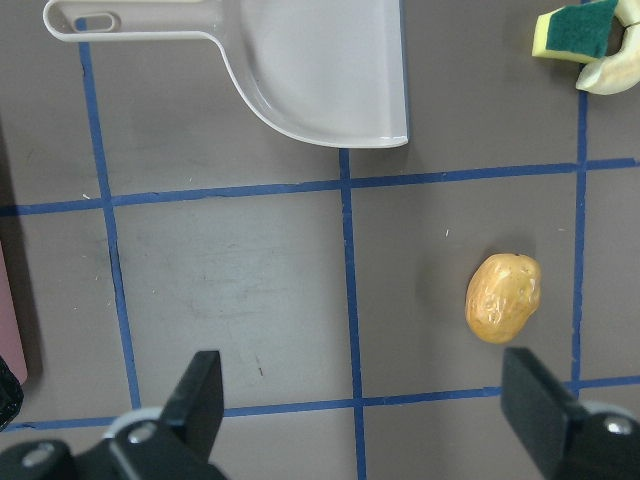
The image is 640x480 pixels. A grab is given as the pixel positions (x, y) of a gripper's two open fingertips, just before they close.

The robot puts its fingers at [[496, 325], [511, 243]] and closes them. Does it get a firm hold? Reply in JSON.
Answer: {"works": false, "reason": "finger_hits_object"}

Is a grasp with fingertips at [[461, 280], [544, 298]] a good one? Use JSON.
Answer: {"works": true}

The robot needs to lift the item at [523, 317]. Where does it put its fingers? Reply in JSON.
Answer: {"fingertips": [[460, 293], [542, 289]]}

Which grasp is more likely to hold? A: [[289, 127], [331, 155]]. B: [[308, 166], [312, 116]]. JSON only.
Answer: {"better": "B", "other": "finger_hits_object"}

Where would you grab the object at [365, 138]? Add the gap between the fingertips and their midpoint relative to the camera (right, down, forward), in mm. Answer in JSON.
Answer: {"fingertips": [[309, 155], [314, 128]], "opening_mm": 25, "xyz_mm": [-15, -90, 436]}

